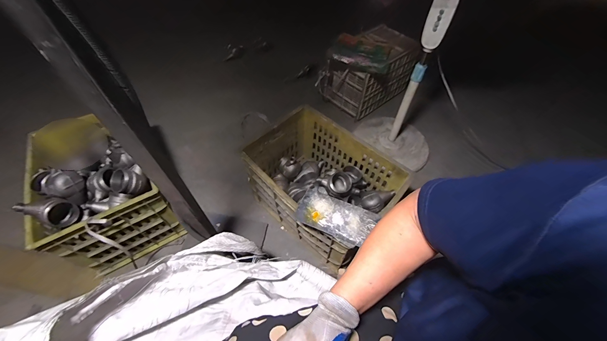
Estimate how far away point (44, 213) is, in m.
0.729
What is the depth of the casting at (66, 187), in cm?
78.9
